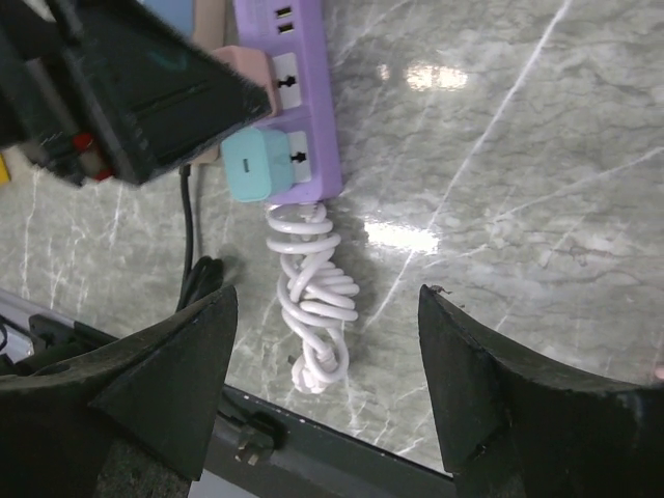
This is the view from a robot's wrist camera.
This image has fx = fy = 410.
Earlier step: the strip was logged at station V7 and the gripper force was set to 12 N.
Verify: the spot at column 468, row 308 has smaller depth from the camera than the teal plug at column 254, row 166. Answer yes or no.
No.
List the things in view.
A purple power strip, a teal plug, a pinkish plug, a coiled white cord, a black cable, dark gripper fingers and a blurry black object are in view on a marbled surface.
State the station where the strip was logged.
The strip was logged at station V7.
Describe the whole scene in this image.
A purple power strip with several plugs in it lies on a glossy grey marbled surface, with a coiled white cord just below it. Dark gripper fingers come in from the bottom edge, and a blurry black object covers the upper left. A black cable also runs down the left side.
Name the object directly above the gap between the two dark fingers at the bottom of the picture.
a coiled white cord
